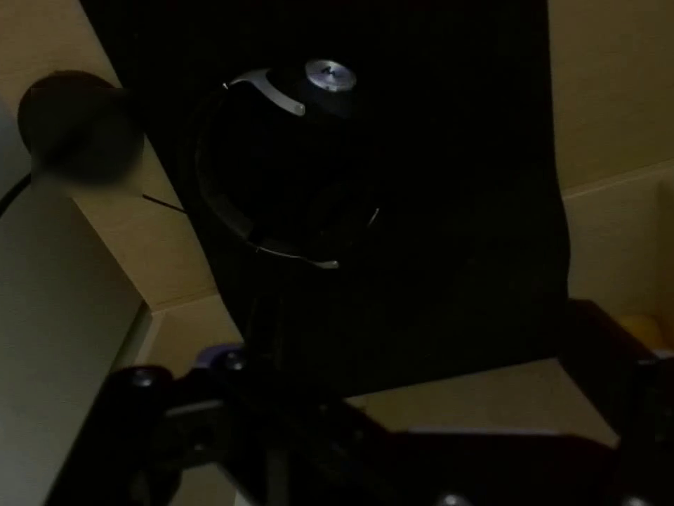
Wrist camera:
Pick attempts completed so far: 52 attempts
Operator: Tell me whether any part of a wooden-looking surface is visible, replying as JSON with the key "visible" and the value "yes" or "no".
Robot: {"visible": "yes"}
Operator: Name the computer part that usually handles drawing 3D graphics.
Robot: The graphics card (GPU)
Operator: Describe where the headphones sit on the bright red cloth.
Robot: The cloth under the headphones is black, not red, and they sit on its upper left part.
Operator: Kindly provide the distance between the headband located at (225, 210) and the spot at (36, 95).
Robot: about 20.8 cm
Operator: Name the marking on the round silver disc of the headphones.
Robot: A dark letter-like logo
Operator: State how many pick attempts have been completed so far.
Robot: So far, 52 attempts have been completed.
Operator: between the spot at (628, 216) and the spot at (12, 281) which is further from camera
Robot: the spot at (12, 281)
